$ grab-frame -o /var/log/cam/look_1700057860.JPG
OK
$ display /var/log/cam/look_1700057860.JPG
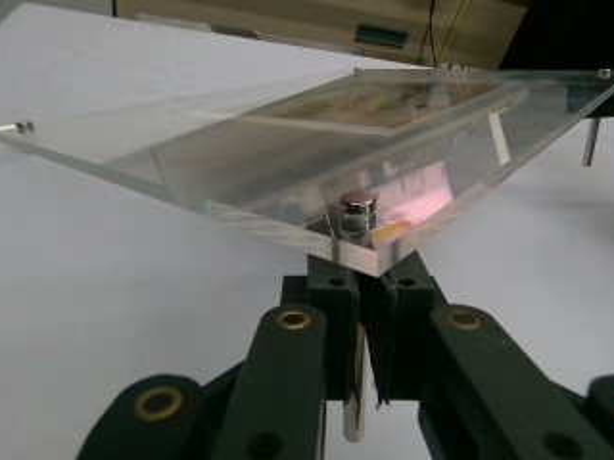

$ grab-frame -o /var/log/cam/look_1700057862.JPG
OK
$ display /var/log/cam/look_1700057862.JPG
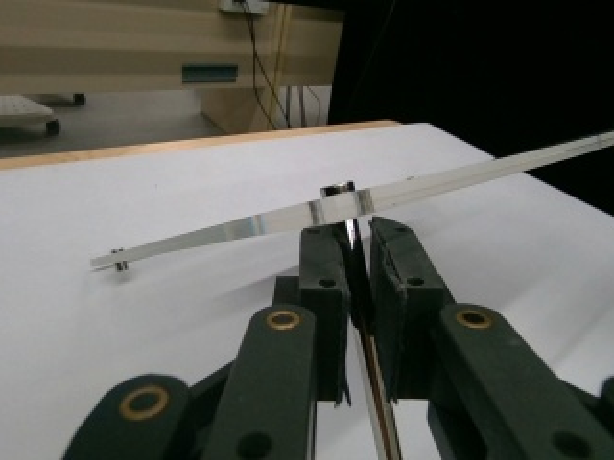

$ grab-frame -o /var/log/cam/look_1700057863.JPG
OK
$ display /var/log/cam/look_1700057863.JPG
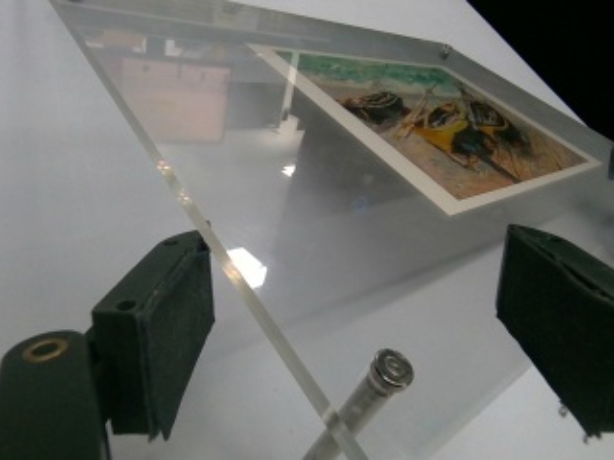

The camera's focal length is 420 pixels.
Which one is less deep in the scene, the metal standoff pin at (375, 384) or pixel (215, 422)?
metal standoff pin at (375, 384)
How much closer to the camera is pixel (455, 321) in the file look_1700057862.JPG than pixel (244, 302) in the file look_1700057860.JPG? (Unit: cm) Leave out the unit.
11.7
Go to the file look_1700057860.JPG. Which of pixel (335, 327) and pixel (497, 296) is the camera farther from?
pixel (497, 296)
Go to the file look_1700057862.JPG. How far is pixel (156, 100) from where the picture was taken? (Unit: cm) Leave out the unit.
207.4
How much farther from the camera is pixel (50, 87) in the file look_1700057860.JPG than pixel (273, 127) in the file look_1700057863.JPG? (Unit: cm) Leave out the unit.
13.9
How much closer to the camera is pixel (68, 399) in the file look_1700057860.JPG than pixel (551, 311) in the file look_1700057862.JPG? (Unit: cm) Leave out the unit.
18.7
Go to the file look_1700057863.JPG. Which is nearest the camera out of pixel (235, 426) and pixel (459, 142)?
pixel (235, 426)
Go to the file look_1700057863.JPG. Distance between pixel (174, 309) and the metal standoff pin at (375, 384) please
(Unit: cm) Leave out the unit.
3.5
